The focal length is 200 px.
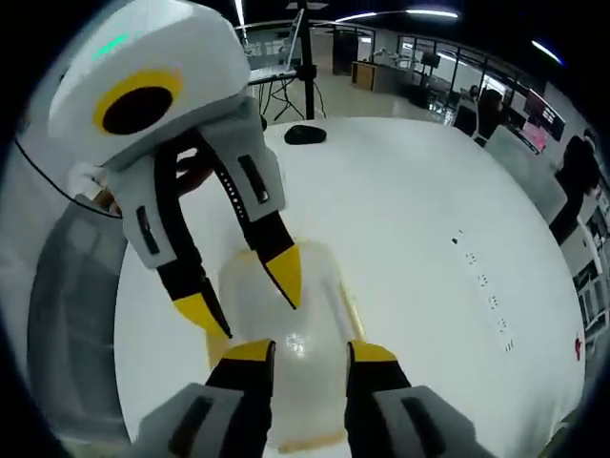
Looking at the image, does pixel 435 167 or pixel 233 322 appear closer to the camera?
pixel 233 322

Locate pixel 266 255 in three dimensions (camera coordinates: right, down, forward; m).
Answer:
(-0.023, 0.007, 0.115)

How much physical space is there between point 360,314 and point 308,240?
122mm

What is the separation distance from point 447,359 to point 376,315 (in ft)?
0.393

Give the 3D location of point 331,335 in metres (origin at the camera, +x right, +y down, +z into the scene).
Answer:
(0.028, 0.102, 0.207)

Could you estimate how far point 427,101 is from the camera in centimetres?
293.0

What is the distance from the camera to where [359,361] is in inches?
3.61

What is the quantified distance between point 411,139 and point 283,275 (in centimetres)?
57.3

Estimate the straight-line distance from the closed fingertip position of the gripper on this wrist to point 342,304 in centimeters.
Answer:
10.6

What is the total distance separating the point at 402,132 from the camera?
499 mm

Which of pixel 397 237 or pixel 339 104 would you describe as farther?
pixel 339 104

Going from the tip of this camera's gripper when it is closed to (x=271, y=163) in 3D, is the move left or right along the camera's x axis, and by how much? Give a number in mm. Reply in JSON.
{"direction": "left", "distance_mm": 30}

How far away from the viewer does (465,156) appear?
457mm

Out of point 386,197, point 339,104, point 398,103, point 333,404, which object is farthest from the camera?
point 398,103

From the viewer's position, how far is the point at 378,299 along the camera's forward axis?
22.9cm

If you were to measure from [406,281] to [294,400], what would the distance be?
0.201m

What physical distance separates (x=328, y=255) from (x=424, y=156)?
403 mm

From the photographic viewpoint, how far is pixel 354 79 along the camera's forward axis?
3475mm

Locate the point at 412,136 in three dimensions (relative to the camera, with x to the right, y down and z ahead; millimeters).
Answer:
(322, -323, 485)

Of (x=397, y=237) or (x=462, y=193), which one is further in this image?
(x=462, y=193)

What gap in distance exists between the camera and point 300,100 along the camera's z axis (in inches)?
93.01

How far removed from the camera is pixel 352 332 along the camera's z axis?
208 millimetres

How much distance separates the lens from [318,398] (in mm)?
166

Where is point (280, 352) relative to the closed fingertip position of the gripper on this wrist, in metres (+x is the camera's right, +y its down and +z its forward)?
(-0.039, 0.065, 0.069)

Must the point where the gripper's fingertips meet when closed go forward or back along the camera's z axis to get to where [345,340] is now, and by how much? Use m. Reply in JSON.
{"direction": "forward", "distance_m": 0.075}

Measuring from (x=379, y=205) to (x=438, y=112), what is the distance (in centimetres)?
487.9

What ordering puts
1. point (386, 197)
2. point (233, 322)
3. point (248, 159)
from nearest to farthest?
point (248, 159)
point (233, 322)
point (386, 197)
